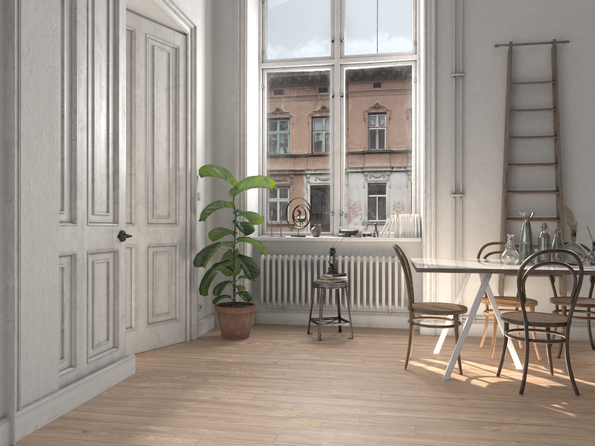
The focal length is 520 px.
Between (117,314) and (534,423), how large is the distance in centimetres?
267

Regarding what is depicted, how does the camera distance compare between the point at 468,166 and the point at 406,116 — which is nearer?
the point at 468,166

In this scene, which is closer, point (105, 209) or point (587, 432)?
point (587, 432)

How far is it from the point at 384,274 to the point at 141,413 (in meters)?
2.96

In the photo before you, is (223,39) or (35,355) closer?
(35,355)

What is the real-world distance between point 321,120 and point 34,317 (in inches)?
151

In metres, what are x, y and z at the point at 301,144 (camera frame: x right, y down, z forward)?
(0.04, -0.93, 5.78)

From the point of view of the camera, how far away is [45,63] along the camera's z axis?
2.76 m

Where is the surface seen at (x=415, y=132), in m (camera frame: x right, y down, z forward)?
(1.27, -1.02, 5.54)

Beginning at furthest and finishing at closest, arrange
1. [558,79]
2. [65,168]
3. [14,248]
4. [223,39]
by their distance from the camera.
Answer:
[223,39], [558,79], [65,168], [14,248]

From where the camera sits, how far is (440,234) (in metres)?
5.02

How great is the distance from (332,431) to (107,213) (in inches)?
79.1

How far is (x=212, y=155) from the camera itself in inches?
213

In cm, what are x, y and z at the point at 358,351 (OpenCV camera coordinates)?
(52, 105, 434)

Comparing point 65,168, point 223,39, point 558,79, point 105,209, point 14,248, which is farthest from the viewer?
point 223,39

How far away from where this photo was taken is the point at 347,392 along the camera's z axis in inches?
129

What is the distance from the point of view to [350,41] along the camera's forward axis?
5679mm

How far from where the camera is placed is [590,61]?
4.78 m

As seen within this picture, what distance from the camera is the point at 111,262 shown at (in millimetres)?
3511

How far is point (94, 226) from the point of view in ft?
10.7

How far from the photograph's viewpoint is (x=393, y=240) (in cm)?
530

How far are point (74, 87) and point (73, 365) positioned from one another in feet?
5.43

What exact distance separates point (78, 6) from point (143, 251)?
1.95m
